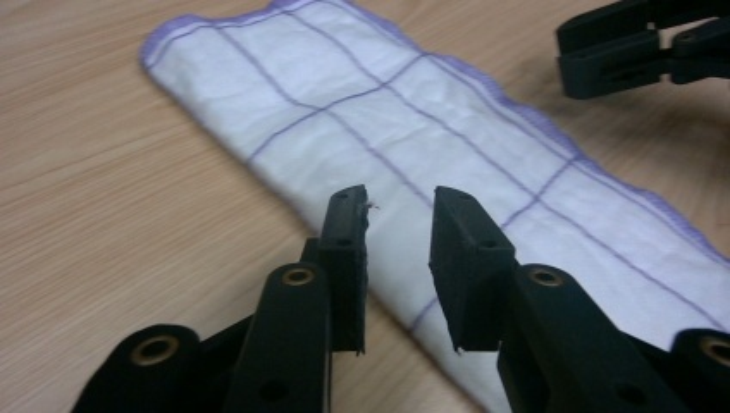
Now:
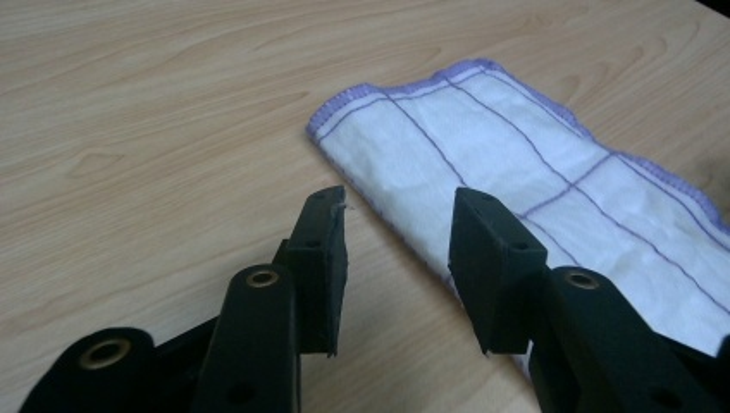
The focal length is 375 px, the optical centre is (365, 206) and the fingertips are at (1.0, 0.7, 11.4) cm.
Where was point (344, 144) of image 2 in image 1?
[169, 68]
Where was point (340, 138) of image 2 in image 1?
[166, 64]
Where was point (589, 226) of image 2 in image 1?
[385, 111]
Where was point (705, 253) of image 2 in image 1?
[489, 125]
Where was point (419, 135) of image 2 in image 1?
[238, 54]
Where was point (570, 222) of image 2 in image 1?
[366, 110]
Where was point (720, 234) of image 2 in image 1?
[504, 109]
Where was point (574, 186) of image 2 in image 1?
[385, 85]
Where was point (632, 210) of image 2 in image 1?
[433, 99]
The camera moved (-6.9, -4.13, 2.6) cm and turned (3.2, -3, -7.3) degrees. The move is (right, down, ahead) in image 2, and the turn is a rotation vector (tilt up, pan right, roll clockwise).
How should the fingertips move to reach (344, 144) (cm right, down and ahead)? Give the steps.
In image 1: (169, 68)
Lens distortion: small
With the camera's turn undone = (169, 68) rotated by (-3.2, 3, 7.3) degrees = (214, 73)
Disparity in x = 214 − 344 = -130 px
Pixels from centre = 214 − 365 = -151 px
Depth = (focal length × move right − pixels from centre × move ahead) ÷ disparity = (375 × (-6.9) − (-151) × 2.6) ÷ (-130) = (-2587.5 − (-392.6)) ÷ (-130) = -2194.9 ÷ (-130) = 16.9 cm
Right of the camera = (x − centre x) × depth ÷ focal length = (344 − 365) × 16.9 ÷ 375 = -0.9 cm
Down from the camera = (y − centre y) × depth ÷ focal length = (144 − 206) × 16.9 ÷ 375 = -2.8 cm
From the fingertips = (right, down, depth) − fingertips = (-0.9, -2.8, 16.9) − (1.0, 0.7, 11.4) = (-1.9, -3.5, 5.5) cm
Between the fingers? no
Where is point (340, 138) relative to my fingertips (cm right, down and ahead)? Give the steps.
In image 1: (166, 64)
Lens distortion: small
With the camera's turn undone = (166, 64) rotated by (-3.2, 3, 7.3) degrees = (211, 69)
Disparity in x = 211 − 340 = -129 px
Pixels from centre = 211 − 365 = -154 px
Depth = (focal length × move right − pixels from centre × move ahead) ÷ disparity = (375 × (-6.9) − (-154) × 2.6) ÷ (-129) = (-2587.5 − (-400.4)) ÷ (-129) = -2187.1 ÷ (-129) = 17.0 cm
Right of the camera = (x − centre x) × depth ÷ focal length = (340 − 365) × 17.0 ÷ 375 = -1.1 cm
Down from the camera = (y − centre y) × depth ÷ focal length = (138 − 206) × 17.0 ÷ 375 = -3.1 cm
From the fingertips = (right, down, depth) − fingertips = (-1.1, -3.1, 17.0) − (1.0, 0.7, 11.4) = (-2.1, -3.8, 5.6) cm
Between the fingers? no
